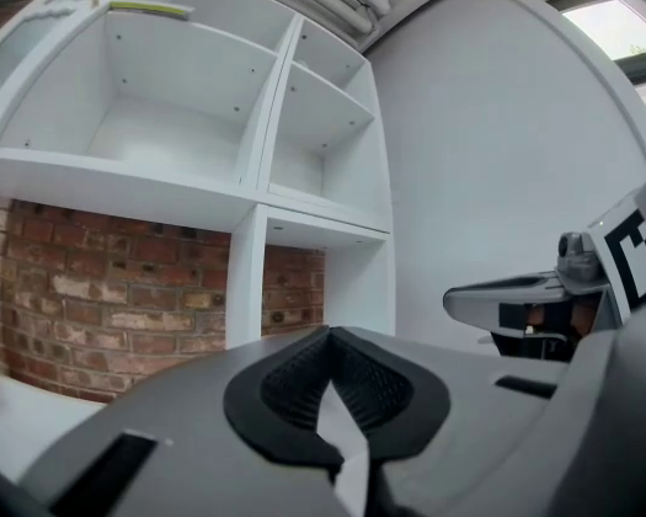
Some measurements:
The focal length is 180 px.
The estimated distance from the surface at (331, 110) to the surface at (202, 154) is 355 mm.
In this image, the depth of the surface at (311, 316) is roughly 596 mm.
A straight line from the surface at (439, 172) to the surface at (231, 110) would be 796 mm long.
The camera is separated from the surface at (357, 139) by 511 mm.
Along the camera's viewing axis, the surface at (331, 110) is 417 mm out.
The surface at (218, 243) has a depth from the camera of 442 mm.
